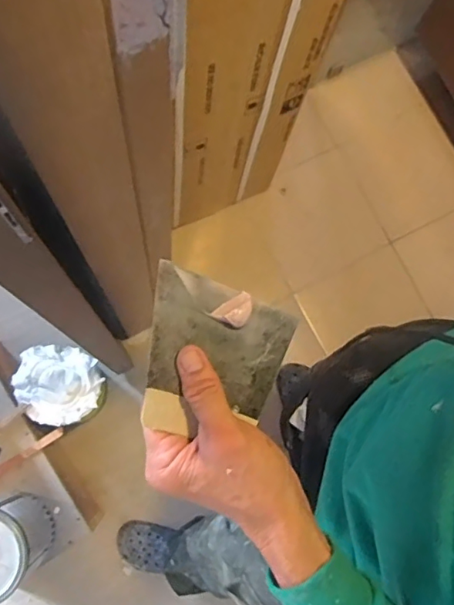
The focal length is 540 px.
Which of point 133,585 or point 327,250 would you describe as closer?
point 133,585

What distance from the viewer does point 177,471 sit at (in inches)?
12.15

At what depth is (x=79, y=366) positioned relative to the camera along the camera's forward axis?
1123 mm

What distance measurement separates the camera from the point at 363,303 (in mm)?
1512

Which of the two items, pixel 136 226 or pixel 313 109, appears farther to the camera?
pixel 313 109

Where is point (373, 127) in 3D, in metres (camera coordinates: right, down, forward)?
(0.416, -0.487, 1.629)

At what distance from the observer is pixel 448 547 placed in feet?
1.031

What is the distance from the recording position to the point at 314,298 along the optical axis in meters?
1.498

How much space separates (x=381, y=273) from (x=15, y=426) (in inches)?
40.45

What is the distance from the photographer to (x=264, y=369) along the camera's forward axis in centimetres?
36.9

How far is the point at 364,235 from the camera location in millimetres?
1548

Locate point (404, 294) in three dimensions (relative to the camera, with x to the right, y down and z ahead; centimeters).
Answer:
(48.7, -1.2, 152.5)

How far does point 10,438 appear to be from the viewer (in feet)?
3.585

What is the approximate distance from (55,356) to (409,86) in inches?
50.12

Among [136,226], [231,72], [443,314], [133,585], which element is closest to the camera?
[136,226]

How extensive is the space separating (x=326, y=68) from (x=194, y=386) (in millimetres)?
1459

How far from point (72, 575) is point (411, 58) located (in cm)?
166.7

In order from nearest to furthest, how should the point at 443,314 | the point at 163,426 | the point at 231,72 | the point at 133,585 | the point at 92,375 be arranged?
the point at 163,426 → the point at 231,72 → the point at 92,375 → the point at 133,585 → the point at 443,314

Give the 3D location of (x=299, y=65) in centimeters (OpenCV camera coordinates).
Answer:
(12.8, -41.7, 102.9)

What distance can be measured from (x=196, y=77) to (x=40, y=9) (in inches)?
23.86

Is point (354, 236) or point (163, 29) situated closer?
point (163, 29)

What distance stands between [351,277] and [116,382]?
0.699 meters

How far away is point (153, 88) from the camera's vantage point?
44.7cm
